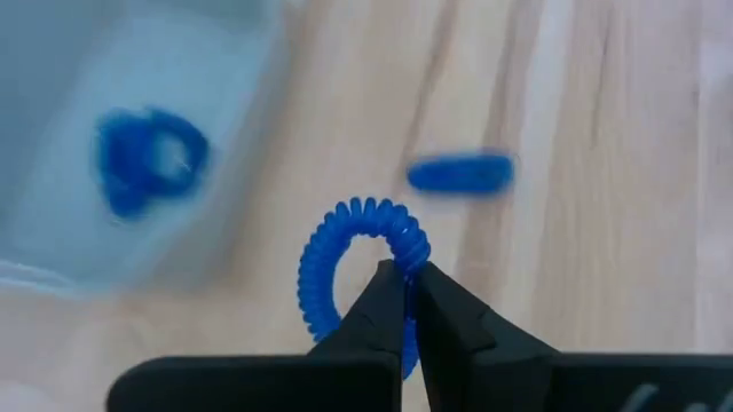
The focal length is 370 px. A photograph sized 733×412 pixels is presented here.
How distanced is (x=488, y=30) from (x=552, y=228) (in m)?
0.146

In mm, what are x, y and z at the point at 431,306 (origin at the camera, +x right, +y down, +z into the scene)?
(13, 21, 79)

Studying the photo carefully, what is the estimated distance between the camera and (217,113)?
227 mm

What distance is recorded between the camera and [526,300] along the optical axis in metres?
0.210

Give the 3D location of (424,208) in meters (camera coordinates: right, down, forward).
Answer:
(0.032, -0.001, 0.221)

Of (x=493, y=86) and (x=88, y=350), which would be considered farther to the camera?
(x=493, y=86)

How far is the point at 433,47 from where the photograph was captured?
0.254m

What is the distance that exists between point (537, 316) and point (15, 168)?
12.13 inches

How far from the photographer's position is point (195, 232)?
0.677ft

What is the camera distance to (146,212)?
20.6 centimetres

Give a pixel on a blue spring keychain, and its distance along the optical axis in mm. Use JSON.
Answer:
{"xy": [361, 268], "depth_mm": 209}

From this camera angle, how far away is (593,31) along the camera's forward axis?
0.876 ft

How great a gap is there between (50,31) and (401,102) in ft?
0.710

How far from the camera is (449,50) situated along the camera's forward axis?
25.4cm

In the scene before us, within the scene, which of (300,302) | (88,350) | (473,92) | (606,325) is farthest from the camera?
(473,92)

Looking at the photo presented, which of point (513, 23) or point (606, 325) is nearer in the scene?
point (606, 325)

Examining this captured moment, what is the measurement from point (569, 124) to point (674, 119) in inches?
2.99

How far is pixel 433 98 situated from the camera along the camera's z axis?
9.54 inches
